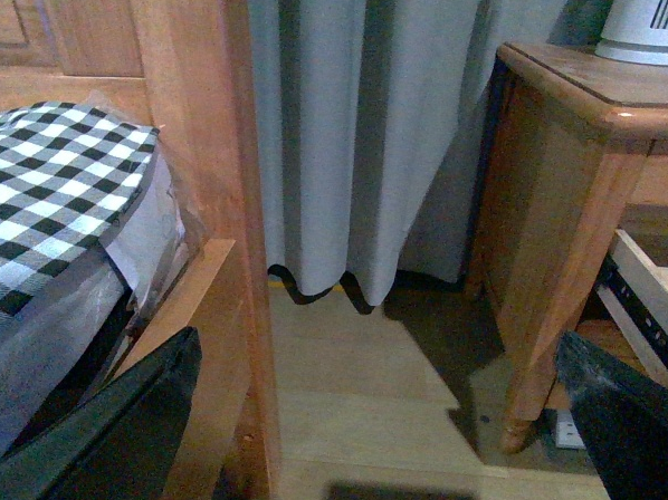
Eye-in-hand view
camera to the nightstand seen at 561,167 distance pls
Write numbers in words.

Forty-nine centimetres

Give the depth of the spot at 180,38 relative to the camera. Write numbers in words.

Twenty-nine centimetres

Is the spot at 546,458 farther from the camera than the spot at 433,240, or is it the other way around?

The spot at 433,240

